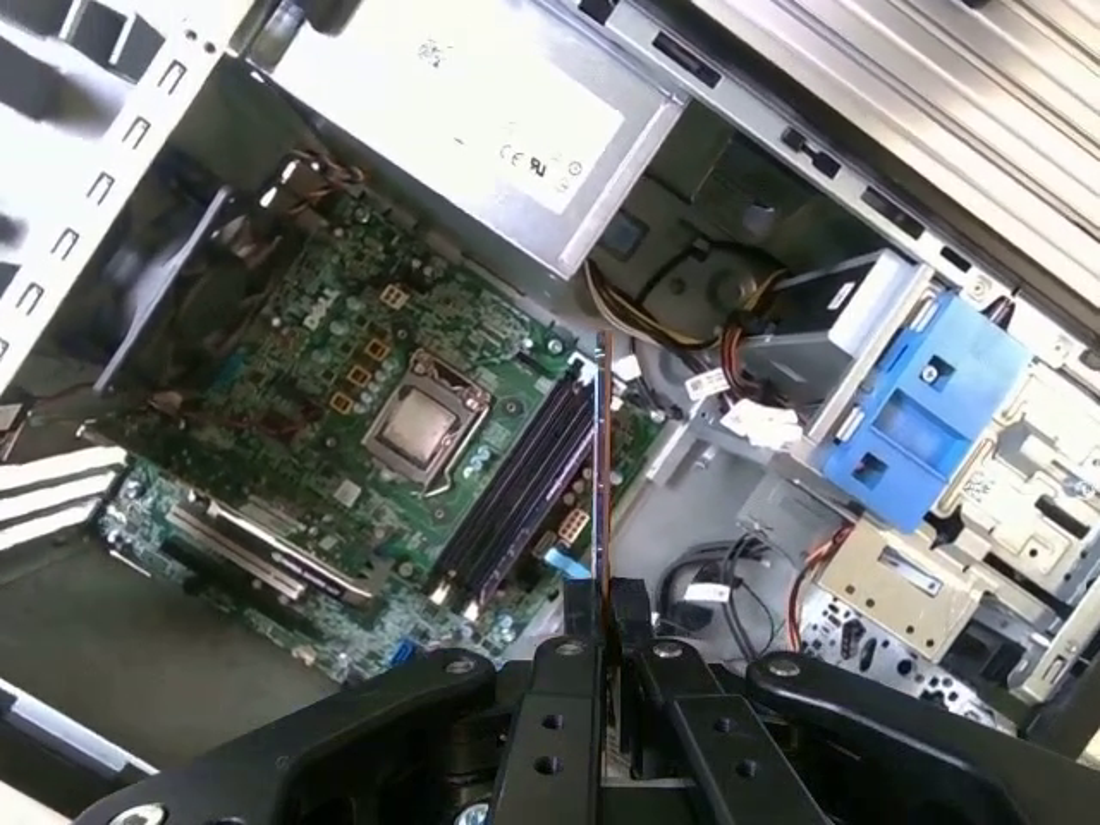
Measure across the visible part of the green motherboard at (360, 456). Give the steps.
Physical size ~ 24.4 cm
Edges: (251, 624), (478, 275)
Size in the image = sqrt((478 - 251)**2 + (624 - 275)**2) = 416 px
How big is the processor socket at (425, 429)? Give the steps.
Physical size ~ 6.6 cm
Edges: (400, 473), (458, 374)
Size in the image = sqrt((458 - 400)**2 + (473 - 374)**2) = 115 px
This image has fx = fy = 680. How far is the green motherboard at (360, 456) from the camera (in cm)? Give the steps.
Distance from the camera = focal length * physical size / size in the image = 680 * 24.4 / 416 = 39.9 cm
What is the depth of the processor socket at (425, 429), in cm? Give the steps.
Distance from the camera = focal length * physical size / size in the image = 680 * 6.6 / 115 = 39.0 cm
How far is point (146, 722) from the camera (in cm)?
29.3
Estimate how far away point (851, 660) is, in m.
0.371
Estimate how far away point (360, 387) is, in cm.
39.0
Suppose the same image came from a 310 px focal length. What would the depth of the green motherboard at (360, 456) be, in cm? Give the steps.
Distance from the camera = focal length * physical size / size in the image = 310 * 24.4 / 416 = 18.2 cm
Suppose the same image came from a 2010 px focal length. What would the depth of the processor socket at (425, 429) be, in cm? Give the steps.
Distance from the camera = focal length * physical size / size in the image = 2010 * 6.6 / 115 = 115.4 cm
